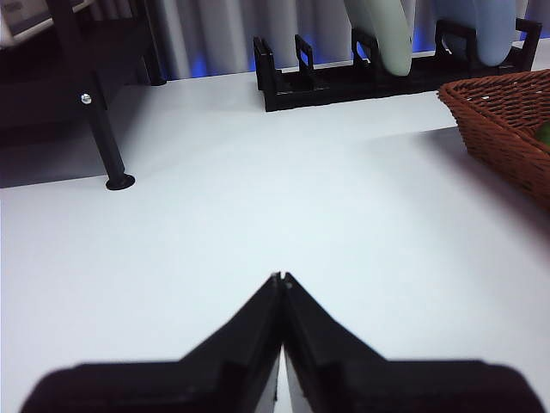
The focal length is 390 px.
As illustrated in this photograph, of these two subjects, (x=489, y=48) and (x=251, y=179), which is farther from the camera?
(x=489, y=48)

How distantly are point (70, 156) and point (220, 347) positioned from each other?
0.46m

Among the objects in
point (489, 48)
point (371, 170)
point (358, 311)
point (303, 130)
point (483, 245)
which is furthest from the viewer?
point (489, 48)

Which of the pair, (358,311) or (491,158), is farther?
(491,158)

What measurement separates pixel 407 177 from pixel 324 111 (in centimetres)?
20.3

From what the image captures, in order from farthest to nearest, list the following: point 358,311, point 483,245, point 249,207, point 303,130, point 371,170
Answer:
point 303,130, point 371,170, point 249,207, point 483,245, point 358,311

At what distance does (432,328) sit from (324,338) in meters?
0.18

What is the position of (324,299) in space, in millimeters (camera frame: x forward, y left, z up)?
(260, -29, -62)

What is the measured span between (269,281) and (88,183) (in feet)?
1.17

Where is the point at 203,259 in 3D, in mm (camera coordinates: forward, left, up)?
(300, 60, -40)

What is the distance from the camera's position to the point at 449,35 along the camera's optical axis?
0.62 metres

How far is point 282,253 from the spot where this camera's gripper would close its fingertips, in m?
0.17

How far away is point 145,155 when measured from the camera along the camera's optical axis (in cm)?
46.1

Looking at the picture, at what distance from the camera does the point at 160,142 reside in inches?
19.29

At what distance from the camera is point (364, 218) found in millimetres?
331

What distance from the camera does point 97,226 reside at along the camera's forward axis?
0.35 meters

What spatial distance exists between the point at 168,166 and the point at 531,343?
36.3cm

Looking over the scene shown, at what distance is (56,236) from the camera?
13.30 inches

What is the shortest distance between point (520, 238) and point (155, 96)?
554 millimetres

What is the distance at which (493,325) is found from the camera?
0.23 m

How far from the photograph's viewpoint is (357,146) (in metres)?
0.45

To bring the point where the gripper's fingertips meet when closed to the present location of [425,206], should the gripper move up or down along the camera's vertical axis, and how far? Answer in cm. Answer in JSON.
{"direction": "up", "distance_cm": 2.8}

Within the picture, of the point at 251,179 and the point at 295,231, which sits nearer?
the point at 295,231

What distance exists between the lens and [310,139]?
0.47 metres

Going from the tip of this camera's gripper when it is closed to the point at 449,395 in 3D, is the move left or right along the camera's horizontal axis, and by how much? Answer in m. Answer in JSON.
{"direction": "right", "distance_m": 0.022}

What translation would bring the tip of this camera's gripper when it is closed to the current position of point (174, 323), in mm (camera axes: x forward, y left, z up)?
(118, 68, -48)

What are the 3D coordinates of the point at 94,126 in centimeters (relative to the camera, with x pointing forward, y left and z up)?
(36.0, 17.2, 7.4)
